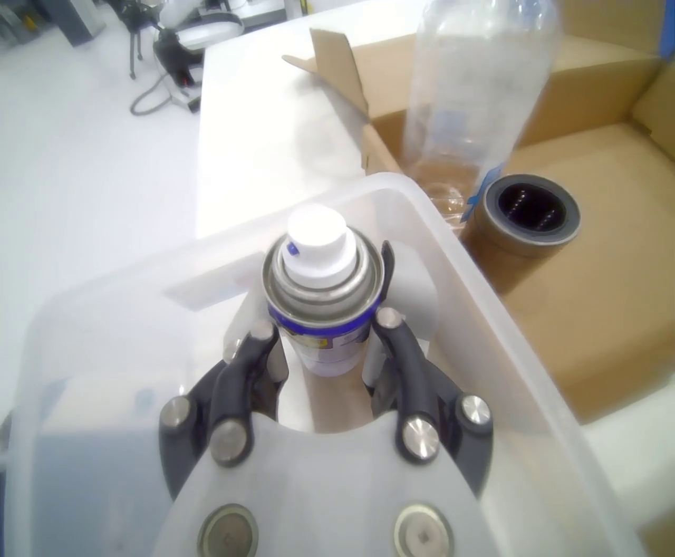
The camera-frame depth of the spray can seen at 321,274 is 7.6 centimetres.
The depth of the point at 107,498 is 15.9 centimetres.
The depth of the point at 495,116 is 11.0 centimetres.
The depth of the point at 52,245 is 138.8 centimetres.
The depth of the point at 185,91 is 192.1 centimetres.
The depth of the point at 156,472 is 16.3 centimetres.
